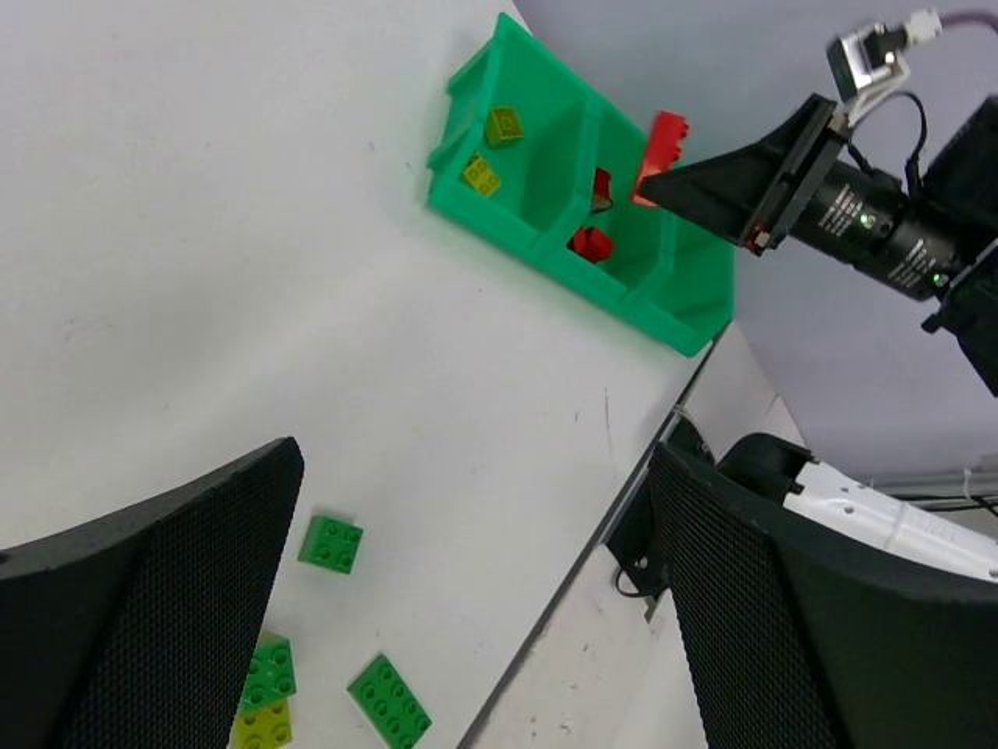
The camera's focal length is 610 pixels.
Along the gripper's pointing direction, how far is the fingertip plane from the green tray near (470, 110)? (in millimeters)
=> Estimated 410 mm.
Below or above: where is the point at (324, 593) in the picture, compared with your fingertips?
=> In the picture, the point at (324, 593) is below the fingertips.
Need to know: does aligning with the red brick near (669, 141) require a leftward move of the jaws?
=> no
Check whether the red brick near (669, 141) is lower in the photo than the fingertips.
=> No.
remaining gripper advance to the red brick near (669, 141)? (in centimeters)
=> Roughly 32.1 cm ahead of the tips.
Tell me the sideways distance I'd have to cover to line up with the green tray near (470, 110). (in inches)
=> Best guess: 0.9 in to the left.
